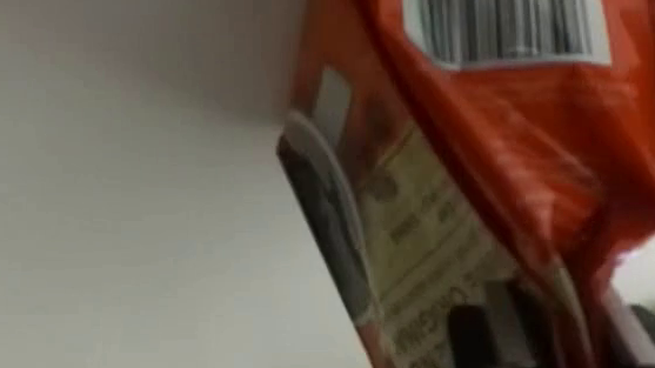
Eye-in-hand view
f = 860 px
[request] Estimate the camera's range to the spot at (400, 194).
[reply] 17.4 centimetres or so.
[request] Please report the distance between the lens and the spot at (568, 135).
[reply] Looks like 15.7 centimetres.
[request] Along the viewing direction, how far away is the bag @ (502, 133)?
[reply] Approximately 15.5 centimetres.
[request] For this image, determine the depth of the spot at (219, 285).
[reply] About 33.5 centimetres.
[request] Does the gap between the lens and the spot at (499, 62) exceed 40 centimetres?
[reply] no
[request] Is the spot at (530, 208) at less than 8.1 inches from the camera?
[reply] yes
